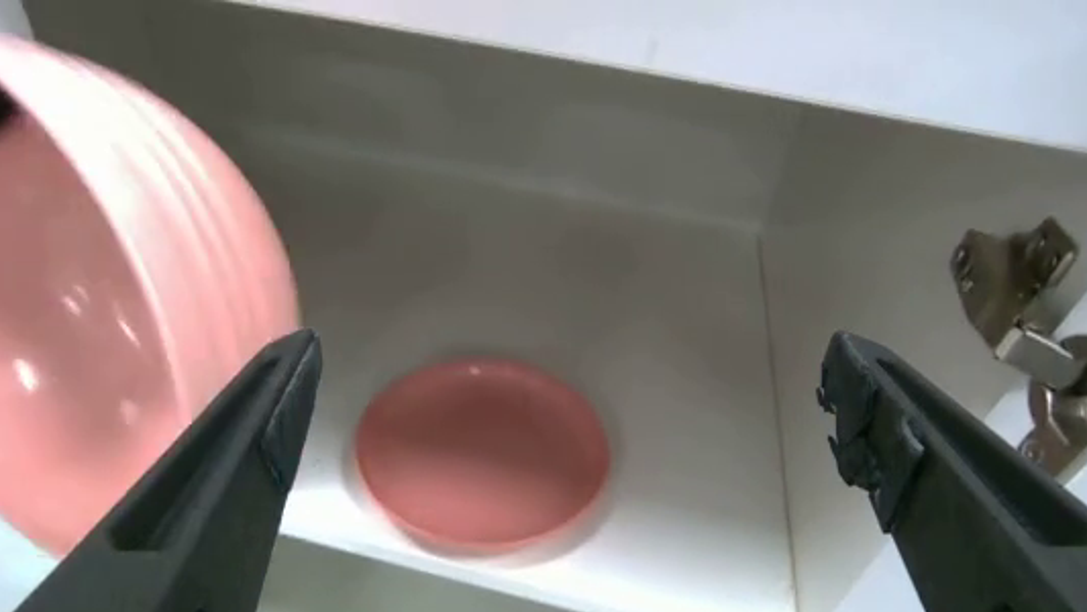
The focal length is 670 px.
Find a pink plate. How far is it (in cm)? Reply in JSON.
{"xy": [484, 453], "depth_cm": 44.1}
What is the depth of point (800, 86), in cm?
18.7
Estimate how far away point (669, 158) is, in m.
0.707
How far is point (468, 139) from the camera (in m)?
0.742
